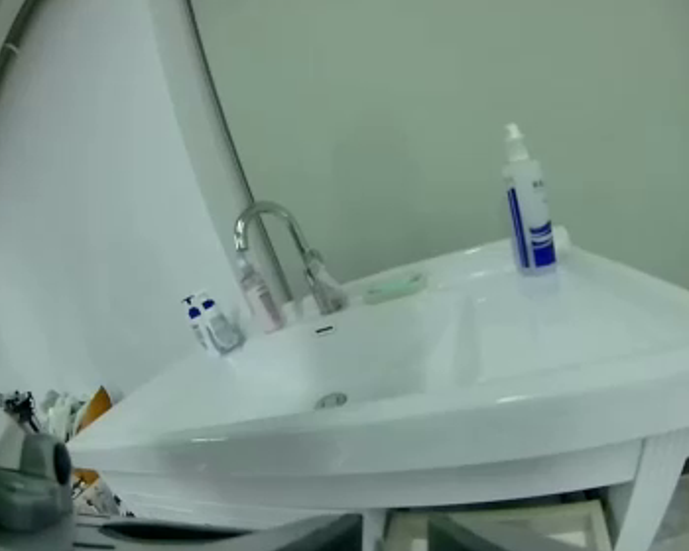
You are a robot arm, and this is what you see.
Question: Looking at this photo, is the surface at 142,325 or the blue-labelled bottle seen at 530,213 farther from where the picture was taken?
Answer: surface at 142,325

Question: Camera-to-surface at 400,168 range? I need it in cm.
Answer: 78.8

Question: Which is nearer to us in this shot, the surface at 302,329 or the surface at 420,359?
Answer: surface at 420,359

Question: How far back from the lens is the surface at 252,317? I need it in cm.
Answer: 79.9

Question: depth check: the surface at 148,254 vs the surface at 125,376, which is farther
Answer: surface at 125,376

Question: How much distance lies between the surface at 142,325 and the surface at 148,254, point to point? I need it in cm.
Answer: 27.4

Question: Can you measure the blue-labelled bottle seen at 530,213 to the surface at 252,317? I need it in cm.
Answer: 68.5

